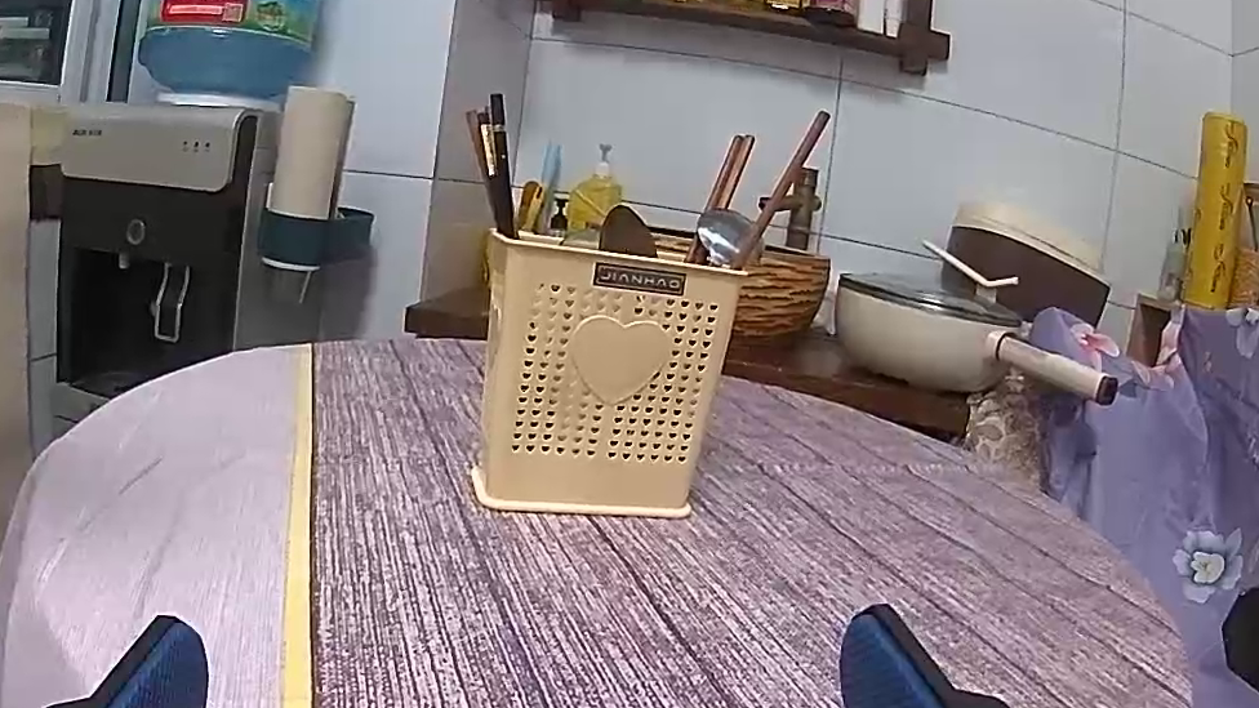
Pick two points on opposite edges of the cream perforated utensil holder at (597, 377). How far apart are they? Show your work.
True size: about 13.3 cm
Opposite edges: (485, 371), (712, 393)
Apparent size = sqrt((712 - 485)^2 + (393 - 371)^2) = 228 px
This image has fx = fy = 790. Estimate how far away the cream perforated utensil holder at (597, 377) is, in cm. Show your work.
Distance from the camera = focal length * true size / apparent size = 790 * 13.3 / 228 = 46.1 cm
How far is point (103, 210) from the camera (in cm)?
94.3
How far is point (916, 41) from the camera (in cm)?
117.2
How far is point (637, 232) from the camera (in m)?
0.465
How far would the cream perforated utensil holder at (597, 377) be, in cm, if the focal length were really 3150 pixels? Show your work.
Distance from the camera = focal length * true size / apparent size = 3150 * 13.3 / 228 = 183.8 cm
